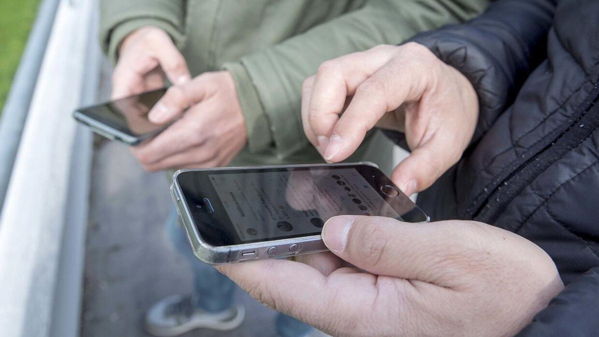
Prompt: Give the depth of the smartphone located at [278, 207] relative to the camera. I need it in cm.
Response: 27.6 cm

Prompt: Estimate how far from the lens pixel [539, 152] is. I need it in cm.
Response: 27.0 cm

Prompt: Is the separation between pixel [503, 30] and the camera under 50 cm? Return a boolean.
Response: true

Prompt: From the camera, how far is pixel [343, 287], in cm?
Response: 23.2 cm

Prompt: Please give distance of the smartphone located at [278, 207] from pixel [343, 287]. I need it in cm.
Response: 6.0 cm

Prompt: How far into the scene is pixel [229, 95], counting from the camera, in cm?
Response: 36.9 cm

